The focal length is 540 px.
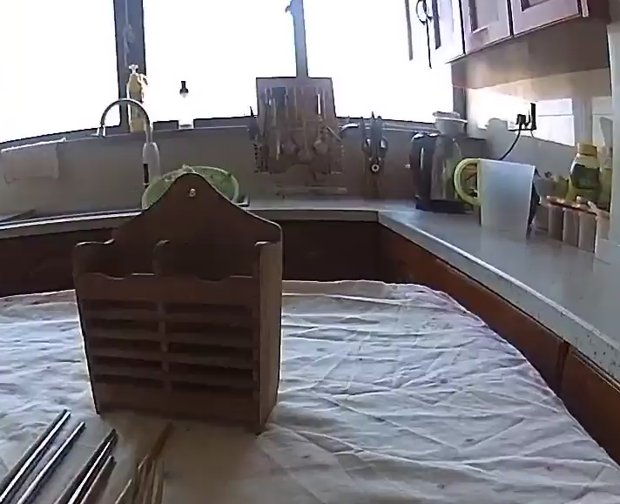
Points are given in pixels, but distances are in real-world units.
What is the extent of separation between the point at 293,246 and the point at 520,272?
79.7 centimetres

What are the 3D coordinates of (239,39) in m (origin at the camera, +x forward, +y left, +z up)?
(2.065, 0.243, 0.879)

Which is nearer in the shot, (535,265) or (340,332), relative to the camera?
(340,332)

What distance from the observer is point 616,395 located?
441mm

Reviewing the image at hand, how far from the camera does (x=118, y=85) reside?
2.035 meters

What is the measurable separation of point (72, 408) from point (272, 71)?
74.68 inches

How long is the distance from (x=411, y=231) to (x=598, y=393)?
2.267 ft

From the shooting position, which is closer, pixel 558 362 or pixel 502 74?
pixel 558 362

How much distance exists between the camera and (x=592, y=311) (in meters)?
0.563

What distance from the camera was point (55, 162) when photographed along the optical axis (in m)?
1.846

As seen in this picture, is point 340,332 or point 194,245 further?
point 340,332

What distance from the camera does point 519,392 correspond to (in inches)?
17.74

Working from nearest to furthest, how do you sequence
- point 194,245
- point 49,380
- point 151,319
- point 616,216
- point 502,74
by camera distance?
point 151,319, point 194,245, point 49,380, point 616,216, point 502,74

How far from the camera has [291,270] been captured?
146.5cm

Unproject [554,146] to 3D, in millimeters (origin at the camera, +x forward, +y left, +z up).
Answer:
(1494, -741, 355)

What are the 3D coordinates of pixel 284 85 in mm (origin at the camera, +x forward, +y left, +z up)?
(1779, 65, 572)

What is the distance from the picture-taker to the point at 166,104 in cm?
203.9

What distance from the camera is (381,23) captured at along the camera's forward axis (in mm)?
2109

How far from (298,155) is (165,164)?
0.490m

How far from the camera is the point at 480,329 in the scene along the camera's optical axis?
0.623 metres

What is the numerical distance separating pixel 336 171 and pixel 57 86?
1209 mm

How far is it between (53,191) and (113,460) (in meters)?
1.785

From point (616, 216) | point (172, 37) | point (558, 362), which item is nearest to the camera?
point (558, 362)
